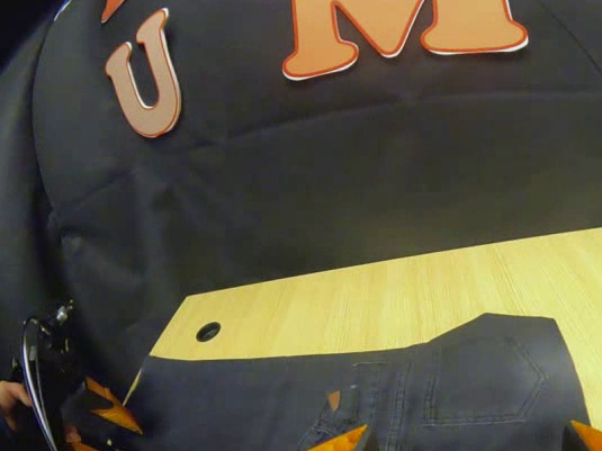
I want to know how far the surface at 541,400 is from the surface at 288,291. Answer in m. 0.532 metres
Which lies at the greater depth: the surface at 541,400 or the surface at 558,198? the surface at 558,198
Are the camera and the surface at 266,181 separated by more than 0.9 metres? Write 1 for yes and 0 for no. 0
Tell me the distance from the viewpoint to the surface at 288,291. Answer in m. 0.715 metres
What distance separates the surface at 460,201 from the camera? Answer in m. 0.578 metres
